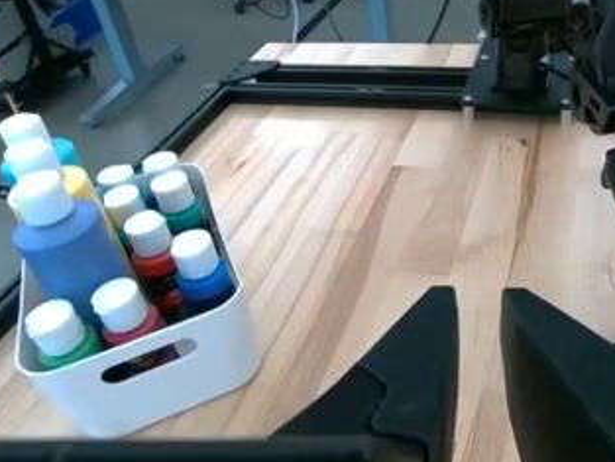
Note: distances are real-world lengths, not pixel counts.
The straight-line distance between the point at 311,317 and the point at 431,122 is 30.5 cm.
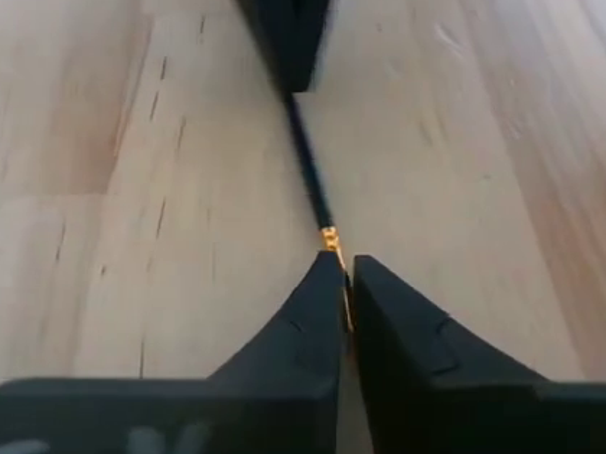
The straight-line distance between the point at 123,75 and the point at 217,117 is 3.3 cm.
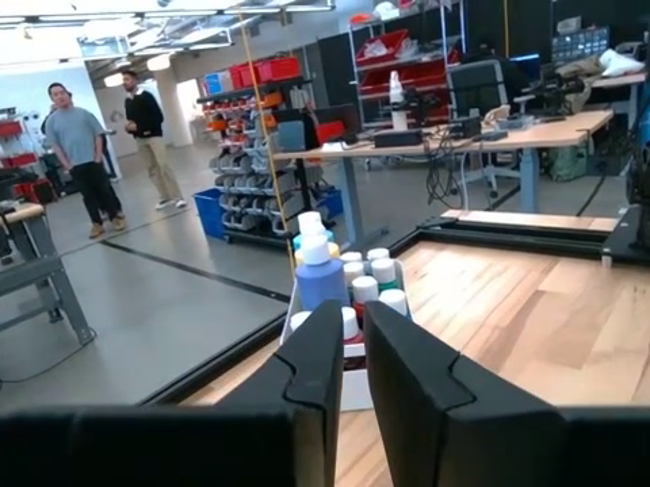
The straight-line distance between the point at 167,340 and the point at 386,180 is 315.1 cm.
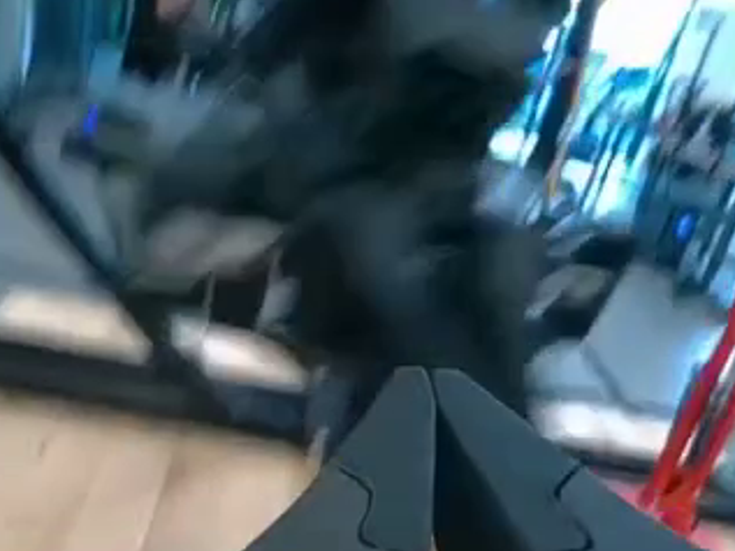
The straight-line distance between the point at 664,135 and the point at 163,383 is 478.7 cm.
